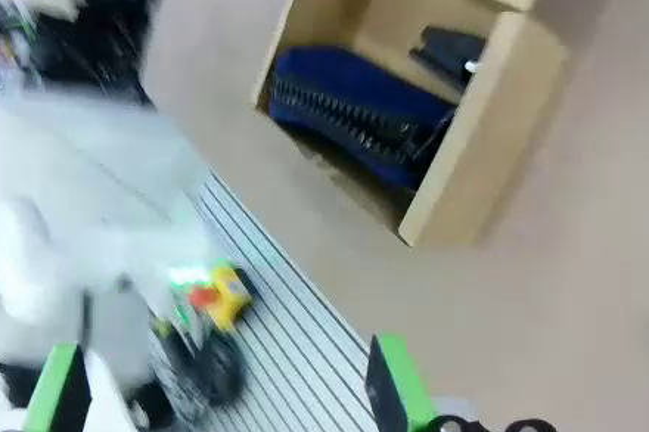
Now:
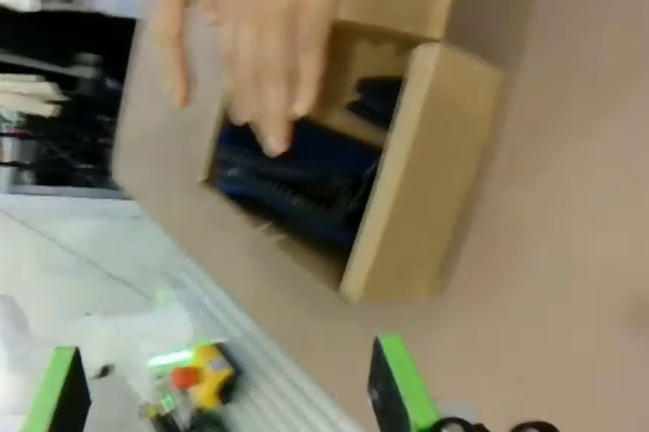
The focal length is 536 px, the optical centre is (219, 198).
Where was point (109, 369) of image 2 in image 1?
[127, 284]
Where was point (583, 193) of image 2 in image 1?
[631, 177]
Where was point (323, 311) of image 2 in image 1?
[360, 248]
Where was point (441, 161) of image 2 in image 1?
[506, 123]
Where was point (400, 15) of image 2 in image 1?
out of view
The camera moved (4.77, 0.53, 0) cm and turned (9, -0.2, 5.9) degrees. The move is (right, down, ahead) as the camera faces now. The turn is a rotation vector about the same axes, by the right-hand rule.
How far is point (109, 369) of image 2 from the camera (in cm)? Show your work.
Same point in image 1: (127, 284)
Lens distortion: too large to triangulate
Estimated depth ~ 88.6 cm
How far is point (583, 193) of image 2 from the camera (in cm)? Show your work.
Same point in image 1: (631, 177)
Lens distortion: too large to triangulate
Estimated depth ~ 28.9 cm
